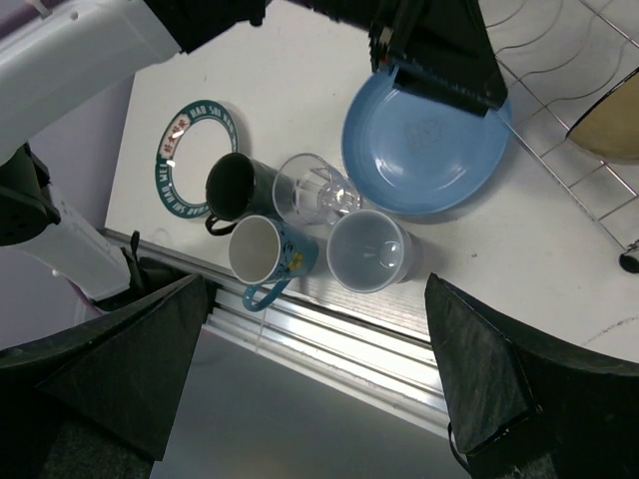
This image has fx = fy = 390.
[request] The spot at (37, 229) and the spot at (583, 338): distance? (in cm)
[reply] The distance is about 52 centimetres.
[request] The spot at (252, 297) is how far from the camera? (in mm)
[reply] Approximately 480 millimetres.
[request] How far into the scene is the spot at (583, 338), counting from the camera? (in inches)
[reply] I'd estimate 15 inches.
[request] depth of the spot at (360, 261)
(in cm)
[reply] Approximately 44 centimetres.
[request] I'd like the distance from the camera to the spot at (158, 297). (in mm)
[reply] Its depth is about 116 millimetres.
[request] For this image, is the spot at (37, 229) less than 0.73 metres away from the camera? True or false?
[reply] True.
